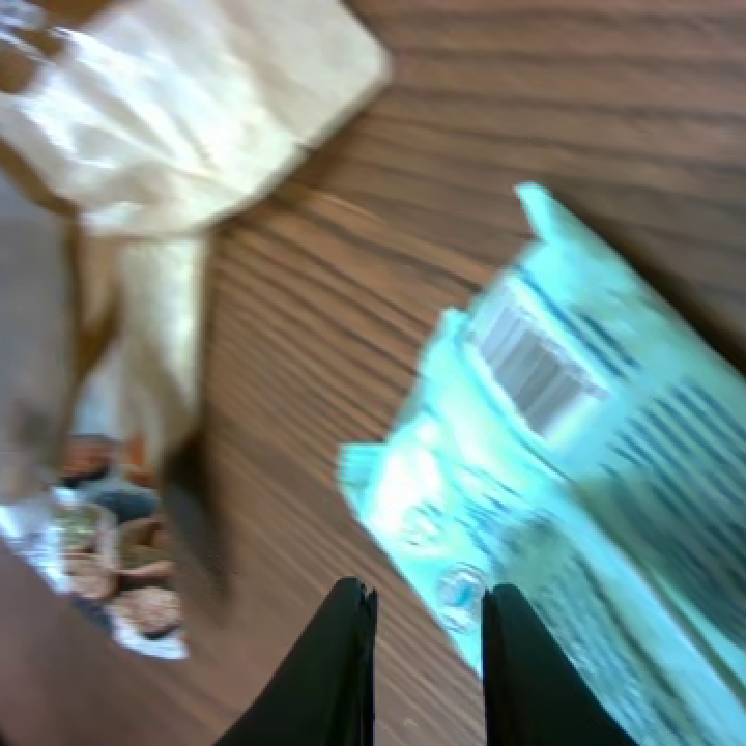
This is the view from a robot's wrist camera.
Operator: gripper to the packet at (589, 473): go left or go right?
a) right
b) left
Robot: a
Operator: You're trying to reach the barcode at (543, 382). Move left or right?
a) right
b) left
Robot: a
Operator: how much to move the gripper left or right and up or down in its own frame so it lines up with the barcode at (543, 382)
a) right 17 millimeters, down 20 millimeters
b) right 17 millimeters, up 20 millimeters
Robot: b
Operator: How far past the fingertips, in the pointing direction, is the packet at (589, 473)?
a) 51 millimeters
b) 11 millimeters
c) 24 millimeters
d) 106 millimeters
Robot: c
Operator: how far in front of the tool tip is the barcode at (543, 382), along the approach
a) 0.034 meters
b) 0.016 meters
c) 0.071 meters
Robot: a
